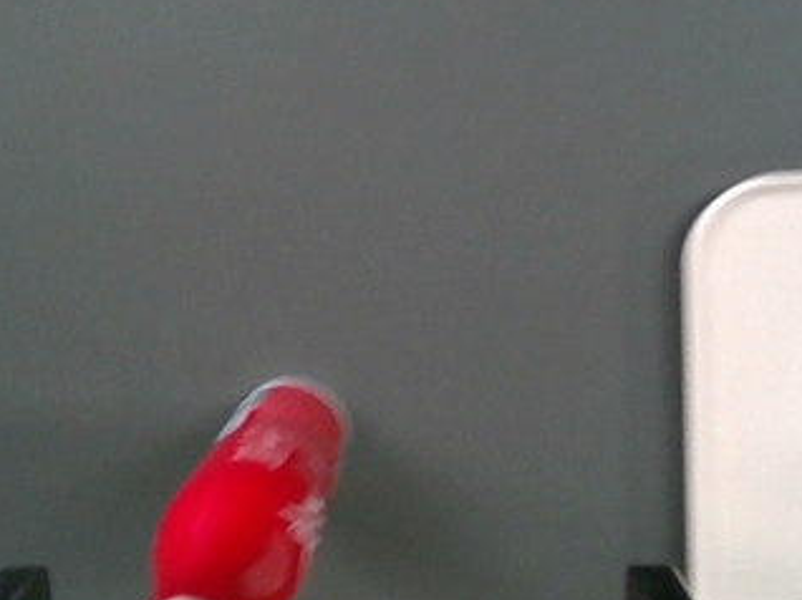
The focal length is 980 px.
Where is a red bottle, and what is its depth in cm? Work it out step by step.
Pixel: (240, 528)
Edge pixels: (162, 517), (294, 592)
Span in pixels = sqrt((294 - 162)^2 + (592 - 517)^2) = 152 px
Actual span: about 4.8 cm
Distance from the camera = focal length * actual span / span in pixels = 980 * 4.8 / 152 = 30.9 cm
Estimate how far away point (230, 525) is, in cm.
30.0
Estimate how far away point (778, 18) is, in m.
0.385
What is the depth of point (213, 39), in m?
0.398
